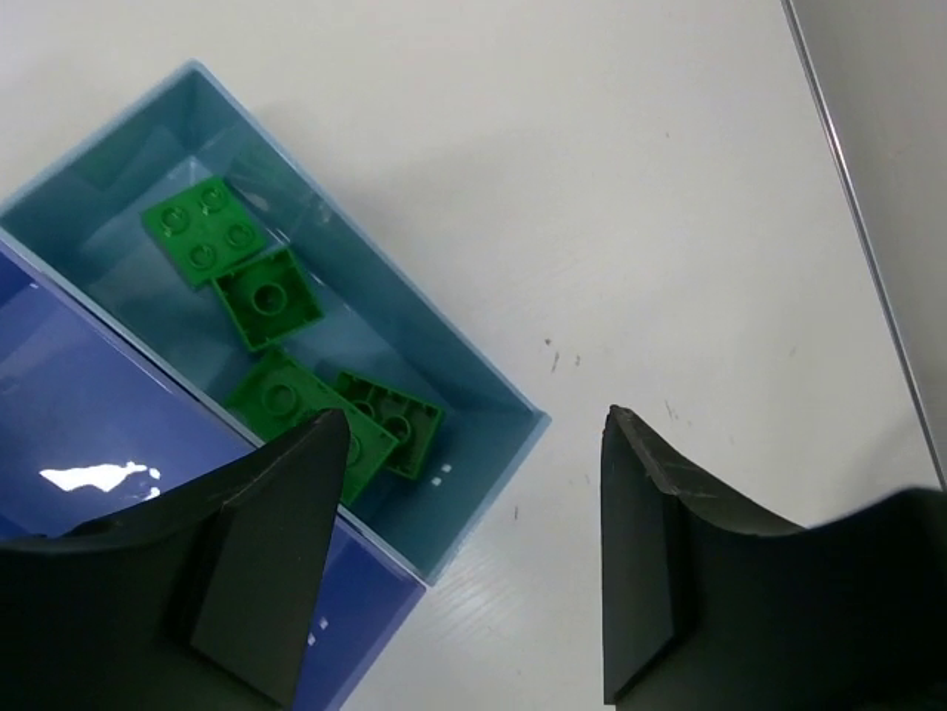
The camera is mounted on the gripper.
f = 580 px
[request] If someone said the camera shows the dark green brick at [201, 228] on the gripper's left, would you disagree or agree?
[reply] agree
[request] Should a hand pushing the dark green brick at [201, 228] toward the gripper rest on its right side, camera's view?
[reply] no
[request] Taking min over x of the image's centre point and the light blue bin at [74, 221], which would be picked, the object or the centre?
[reply] the object
[request] Which side of the photo is the light blue bin at [74, 221] on, left or right?
[reply] left
